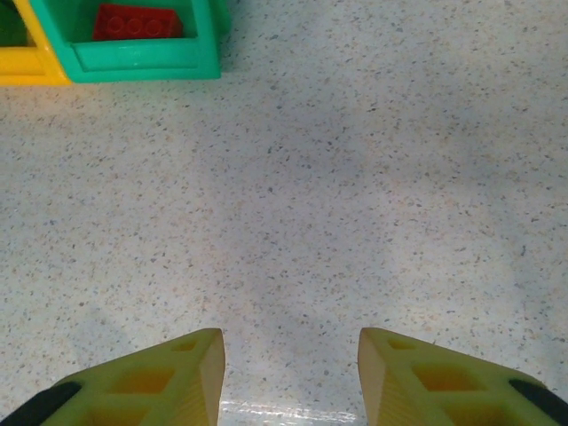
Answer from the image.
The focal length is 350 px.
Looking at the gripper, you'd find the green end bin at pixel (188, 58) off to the left in this shot.
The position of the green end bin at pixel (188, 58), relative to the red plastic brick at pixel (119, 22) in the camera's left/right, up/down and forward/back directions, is 0.06 metres to the right, 0.04 metres down and 0.03 metres back.
